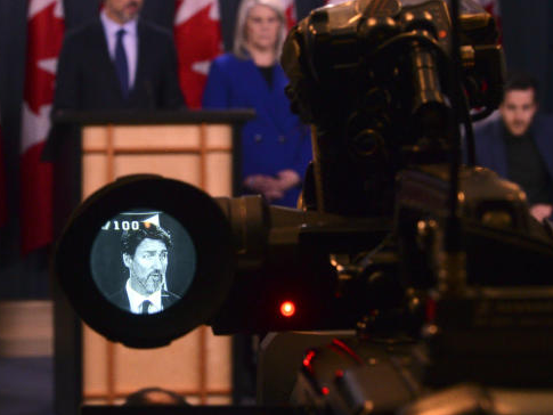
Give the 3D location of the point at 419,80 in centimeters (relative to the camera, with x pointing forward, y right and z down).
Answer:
(200, 10, -9)

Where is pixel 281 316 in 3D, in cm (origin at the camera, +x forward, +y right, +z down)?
(212, 0, 8)

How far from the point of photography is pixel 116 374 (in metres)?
10.3

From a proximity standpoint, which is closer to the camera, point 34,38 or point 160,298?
point 160,298

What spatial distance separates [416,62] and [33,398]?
385 inches

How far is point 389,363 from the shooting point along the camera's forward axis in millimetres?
1771

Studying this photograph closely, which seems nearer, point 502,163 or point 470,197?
point 470,197

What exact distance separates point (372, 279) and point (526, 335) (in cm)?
40

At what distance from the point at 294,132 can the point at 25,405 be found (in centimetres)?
149

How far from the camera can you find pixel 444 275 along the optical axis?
160cm

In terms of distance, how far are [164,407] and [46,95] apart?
36.0 feet

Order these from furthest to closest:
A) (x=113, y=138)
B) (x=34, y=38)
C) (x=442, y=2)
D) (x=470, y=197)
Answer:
(x=34, y=38), (x=113, y=138), (x=442, y=2), (x=470, y=197)

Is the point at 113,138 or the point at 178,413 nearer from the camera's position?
the point at 178,413

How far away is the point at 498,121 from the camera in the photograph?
1192cm

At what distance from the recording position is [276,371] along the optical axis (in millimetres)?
2266

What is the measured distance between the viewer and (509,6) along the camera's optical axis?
1475cm

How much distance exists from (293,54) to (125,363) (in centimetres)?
810

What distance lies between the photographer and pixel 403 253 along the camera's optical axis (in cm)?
185

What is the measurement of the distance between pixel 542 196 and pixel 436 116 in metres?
9.85

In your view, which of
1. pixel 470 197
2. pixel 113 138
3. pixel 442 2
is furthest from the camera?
pixel 113 138

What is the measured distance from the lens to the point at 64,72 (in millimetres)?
11327

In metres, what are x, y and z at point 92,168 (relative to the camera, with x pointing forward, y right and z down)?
(9.99, -0.62, -0.13)

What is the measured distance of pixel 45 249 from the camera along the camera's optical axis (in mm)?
13699
